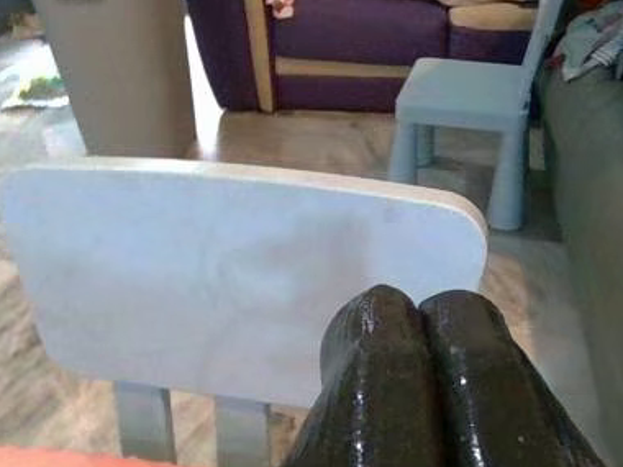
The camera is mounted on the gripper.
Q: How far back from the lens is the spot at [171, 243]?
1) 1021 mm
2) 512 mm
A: 2
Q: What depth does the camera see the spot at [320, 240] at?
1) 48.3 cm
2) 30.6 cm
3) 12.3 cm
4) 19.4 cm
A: 1
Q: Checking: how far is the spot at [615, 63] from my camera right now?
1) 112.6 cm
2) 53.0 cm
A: 1
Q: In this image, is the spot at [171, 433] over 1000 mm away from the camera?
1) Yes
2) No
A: 2
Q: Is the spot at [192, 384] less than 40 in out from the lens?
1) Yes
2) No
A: 1
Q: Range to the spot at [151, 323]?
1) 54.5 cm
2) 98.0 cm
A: 1
